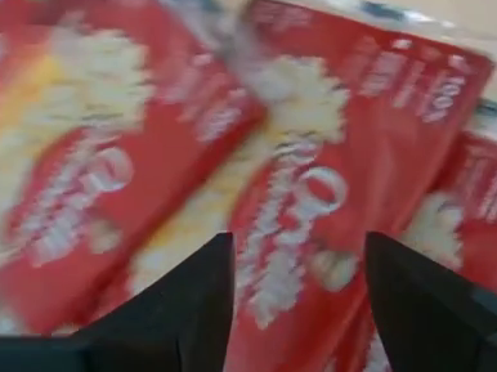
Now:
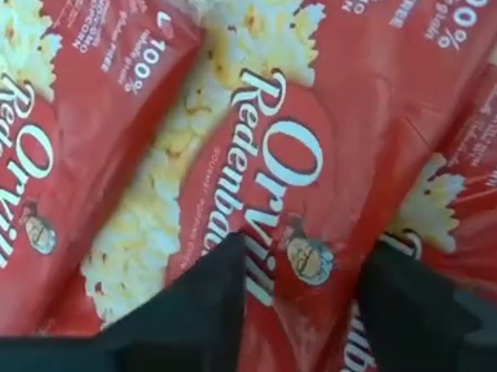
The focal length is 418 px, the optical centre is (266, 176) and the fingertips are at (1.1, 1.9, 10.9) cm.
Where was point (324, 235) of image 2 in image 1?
[345, 250]
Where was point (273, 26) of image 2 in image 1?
[310, 102]
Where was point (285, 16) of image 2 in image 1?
[319, 96]
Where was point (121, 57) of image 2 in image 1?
[200, 112]
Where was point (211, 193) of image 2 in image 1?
[251, 221]
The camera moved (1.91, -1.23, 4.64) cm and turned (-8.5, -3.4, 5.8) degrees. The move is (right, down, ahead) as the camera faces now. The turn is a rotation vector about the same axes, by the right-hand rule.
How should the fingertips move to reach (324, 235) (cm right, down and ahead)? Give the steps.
In image 1: (345, 250)
Lens distortion: small
Without the rotation = (345, 250) rotated by (8.5, 3.4, -5.8) degrees = (374, 178)
Shift in y = 178 - 235 = -57 px
Pixels from centre = 178 - 176 = 2 px
Depth = (focal length · move down - pixels from centre · move ahead) / shift = (418 · (-1.23) - 2 · 4.64) / (-57) = (-514.14 - 9.28) / (-57) = -523.42 / (-57) = 9.2 cm
Right of the camera = (x - centre x) · depth / focal length = (324 - 266) · 9.2 / 418 = 1.3 cm
Down from the camera = (y - centre y) · depth / focal length = (235 - 176) · 9.2 / 418 = 1.3 cm
From the fingertips = (right, down, depth) - fingertips = (1.3, 1.3, 9.2) - (1.1, 1.9, 10.9) = (0.2, -0.6, -1.7) cm
Between the fingers? maybe
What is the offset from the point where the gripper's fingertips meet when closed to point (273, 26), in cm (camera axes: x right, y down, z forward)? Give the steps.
In image 1: (310, 102)
Lens distortion: small
Without the rotation = (310, 102) rotated by (8.5, 3.4, -5.8) degrees = (326, 29)
Shift in x = 326 - 273 = 53 px
Pixels from centre = 326 - 266 = 60 px
Depth = (focal length · move right - pixels from centre · move ahead) / shift = (418 · 1.91 - 60 · 4.64) / 53 = (798.38 - 278.4) / 53 = 519.98 / 53 = 9.8 cm
Right of the camera = (x - centre x) · depth / focal length = (273 - 266) · 9.8 / 418 = 0.2 cm
Down from the camera = (y - centre y) · depth / focal length = (26 - 176) · 9.8 / 418 = -3.5 cm
From the fingertips = (right, down, depth) - fingertips = (0.2, -3.5, 9.8) - (1.1, 1.9, 10.9) = (-0.9, -5.4, -1.1) cm
Between the fingers? no
